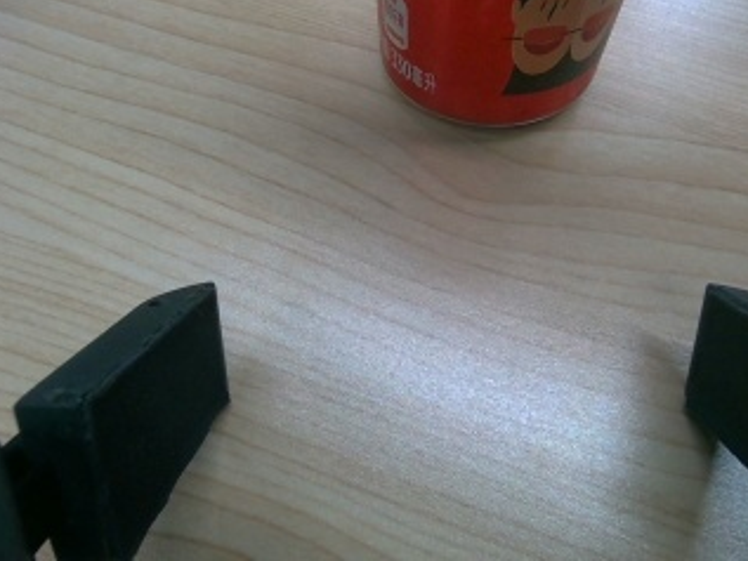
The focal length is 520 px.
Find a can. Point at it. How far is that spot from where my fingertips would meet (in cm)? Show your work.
Where the fingertips would meet: pixel (450, 307), depth: about 11.2 cm
Can: pixel (491, 57), depth: about 10.8 cm
Forward = object depth - fingertip depth = 10.8 - 11.2 = -0.4 cm
Right of the fingertips: about 0.9 cm
Down from the fingertips: about -5.3 cm
Total distance = sqrt(forward^2 + right^2 + down^2) = sqrt((-0.4)^2 + 0.9^2 + (-5.3)^2) = 5.4 cm
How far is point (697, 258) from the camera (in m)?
0.113
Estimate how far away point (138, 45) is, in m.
0.145
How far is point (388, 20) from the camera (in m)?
0.116
